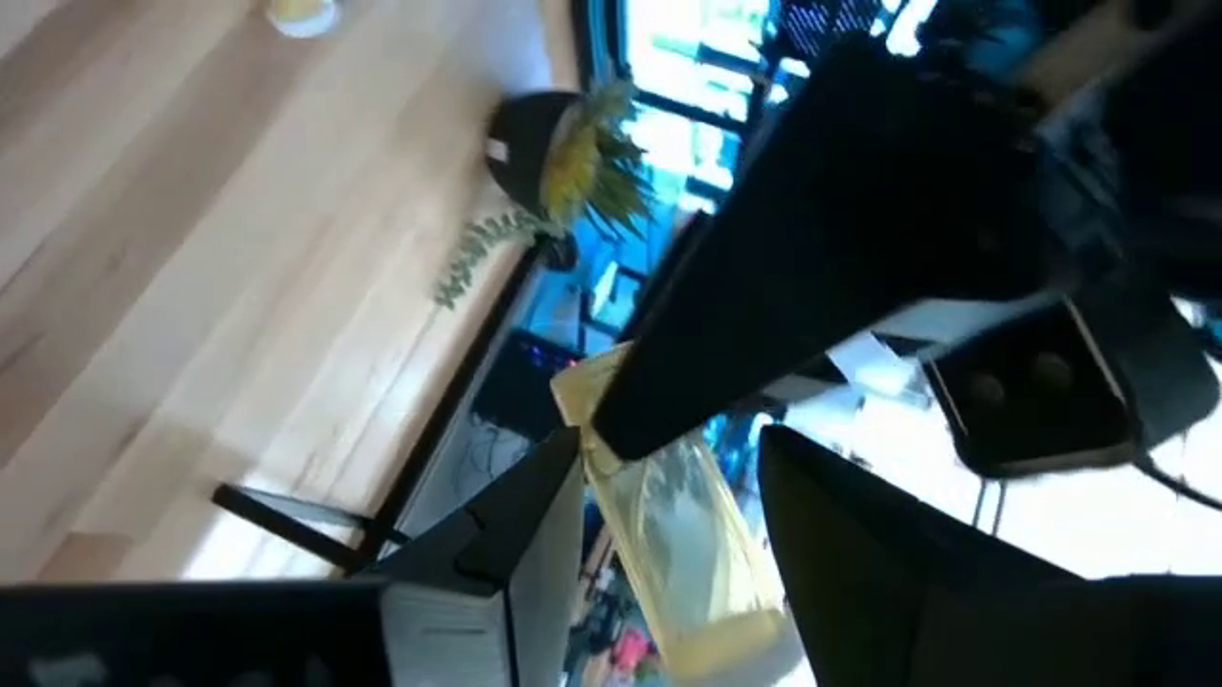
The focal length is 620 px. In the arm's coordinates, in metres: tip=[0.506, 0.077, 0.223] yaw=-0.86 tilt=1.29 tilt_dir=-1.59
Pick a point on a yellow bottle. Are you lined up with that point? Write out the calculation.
Yellow bottle: pixel (707, 590)
Where the gripper would land if it went straight down: (653, 438)
Error right in the picture ≈ -0.018 m (measured parallel to the ground, though from here the point appears right of the landing spot)
Error up in the picture ≈ -0.019 m
Picture right, in the arm's axes = (cos(yaw), sin(yaw)) = (cos(-0.86), sin(-0.86)) = (0.652, -0.758)
Picture up, in the arm's axes = (-sin(yaw), cos(yaw)) = (0.758, 0.652)
Move = error right × picture right + error up × picture up = -0.018 × (0.652, -0.758) + (-0.019) × (0.758, 0.652) = (-0.026, 0.001) m
Goal = tip + move = (0.506, 0.077) + (-0.026, 0.001) = (0.480, 0.078) m
Length of the move = √((-0.026)² + 0.001²) = 0.026 m
Lined up (within 0.02 m)? 0.026 ≥ 0.02, so no
